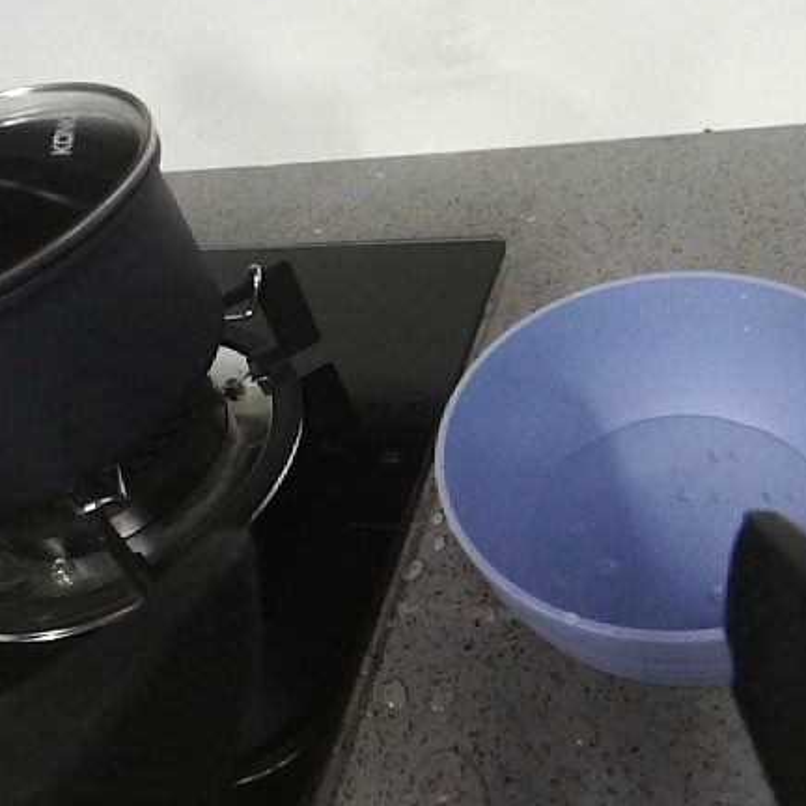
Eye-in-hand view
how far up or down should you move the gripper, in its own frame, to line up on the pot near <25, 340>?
Down by 29 mm
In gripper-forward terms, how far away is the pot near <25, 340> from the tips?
About 169 mm
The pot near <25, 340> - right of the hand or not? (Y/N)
N
